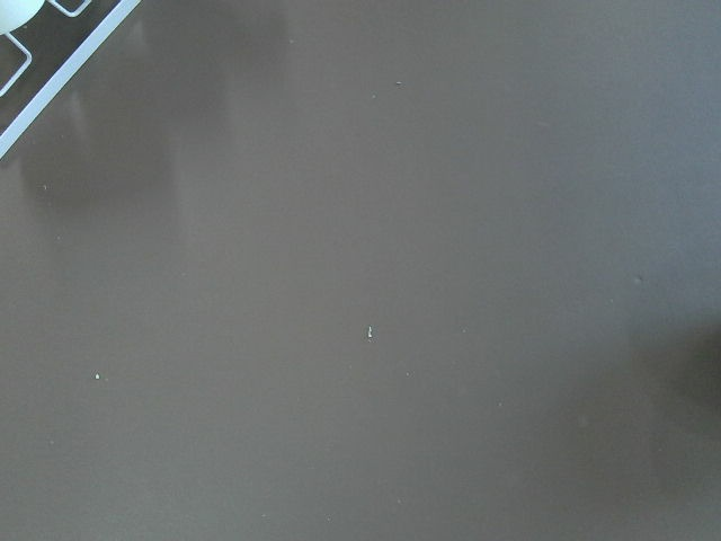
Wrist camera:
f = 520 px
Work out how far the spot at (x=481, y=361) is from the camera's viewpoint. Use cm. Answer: Around 38.7 cm.
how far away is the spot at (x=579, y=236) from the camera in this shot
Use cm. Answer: About 39.2 cm from the camera.
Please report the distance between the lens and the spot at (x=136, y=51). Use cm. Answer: 42.0 cm, roughly.
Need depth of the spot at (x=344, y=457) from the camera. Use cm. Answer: That's 38.4 cm.
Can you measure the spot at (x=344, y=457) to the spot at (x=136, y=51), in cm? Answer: My estimate is 35.7 cm.
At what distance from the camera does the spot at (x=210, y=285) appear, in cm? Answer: It's about 40.0 cm away.
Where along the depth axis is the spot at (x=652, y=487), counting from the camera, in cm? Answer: I'd say 37.3 cm.
